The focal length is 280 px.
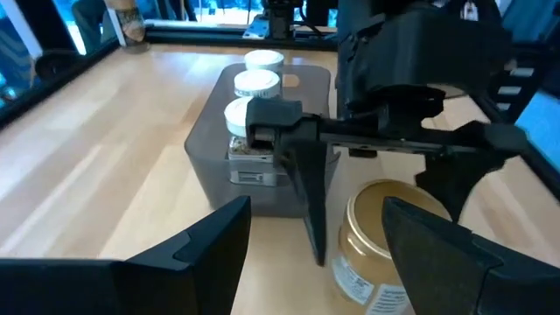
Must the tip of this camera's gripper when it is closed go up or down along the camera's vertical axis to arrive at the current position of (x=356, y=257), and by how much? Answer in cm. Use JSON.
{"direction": "down", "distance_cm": 3.5}

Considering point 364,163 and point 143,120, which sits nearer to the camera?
point 364,163

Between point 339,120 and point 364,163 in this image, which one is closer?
point 339,120

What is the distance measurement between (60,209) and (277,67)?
277 mm

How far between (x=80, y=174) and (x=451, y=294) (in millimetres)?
389

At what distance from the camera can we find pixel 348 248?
162mm

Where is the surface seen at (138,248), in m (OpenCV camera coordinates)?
(-0.135, 0.082, 0.264)

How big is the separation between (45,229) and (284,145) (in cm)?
27.2

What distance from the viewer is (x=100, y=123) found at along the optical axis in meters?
0.413

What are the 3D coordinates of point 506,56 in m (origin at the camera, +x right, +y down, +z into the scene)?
(0.104, -0.049, 0.131)

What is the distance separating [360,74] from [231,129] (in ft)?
0.368

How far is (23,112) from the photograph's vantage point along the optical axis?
0.425 metres

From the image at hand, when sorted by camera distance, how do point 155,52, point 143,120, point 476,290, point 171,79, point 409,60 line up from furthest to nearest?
point 155,52, point 171,79, point 143,120, point 409,60, point 476,290

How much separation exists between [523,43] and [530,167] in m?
0.422

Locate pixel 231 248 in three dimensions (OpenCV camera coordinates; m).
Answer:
(-0.015, 0.025, 0.082)

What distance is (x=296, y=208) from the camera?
10.95 inches

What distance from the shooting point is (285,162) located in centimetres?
19.8

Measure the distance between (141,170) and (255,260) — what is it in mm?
186

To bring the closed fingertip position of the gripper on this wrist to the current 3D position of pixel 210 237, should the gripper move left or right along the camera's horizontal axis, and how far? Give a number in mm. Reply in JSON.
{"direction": "left", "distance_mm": 28}

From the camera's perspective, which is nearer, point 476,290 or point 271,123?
point 476,290

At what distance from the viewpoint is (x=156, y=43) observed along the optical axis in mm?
655

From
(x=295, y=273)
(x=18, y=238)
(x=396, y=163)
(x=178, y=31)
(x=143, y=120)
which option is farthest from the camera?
(x=178, y=31)

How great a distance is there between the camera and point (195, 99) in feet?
1.538

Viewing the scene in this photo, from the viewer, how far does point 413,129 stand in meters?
0.176

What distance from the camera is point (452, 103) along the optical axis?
18.58 inches

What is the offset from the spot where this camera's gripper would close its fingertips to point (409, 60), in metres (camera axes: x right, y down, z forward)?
(0.046, -0.063, 0.015)

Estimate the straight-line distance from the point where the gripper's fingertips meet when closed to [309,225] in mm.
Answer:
68
